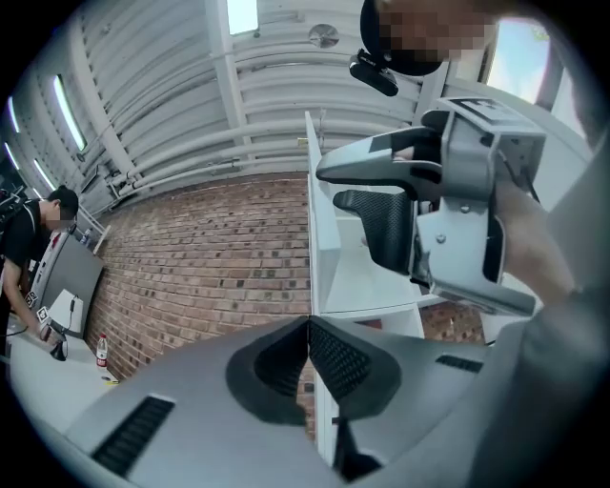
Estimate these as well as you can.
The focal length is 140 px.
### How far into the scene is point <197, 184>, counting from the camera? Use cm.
137.8

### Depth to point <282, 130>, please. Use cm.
99.1

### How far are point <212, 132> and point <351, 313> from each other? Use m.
2.089

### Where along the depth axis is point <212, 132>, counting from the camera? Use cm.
124.0

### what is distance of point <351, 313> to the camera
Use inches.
13.4

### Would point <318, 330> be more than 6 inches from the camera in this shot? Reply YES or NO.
NO.

